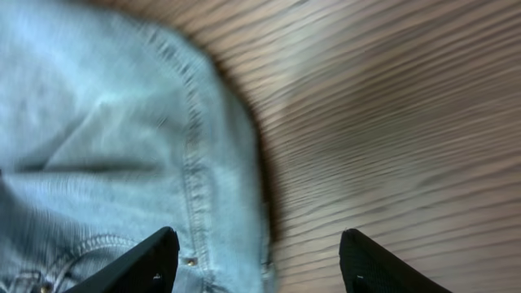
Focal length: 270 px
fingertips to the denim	159 millimeters
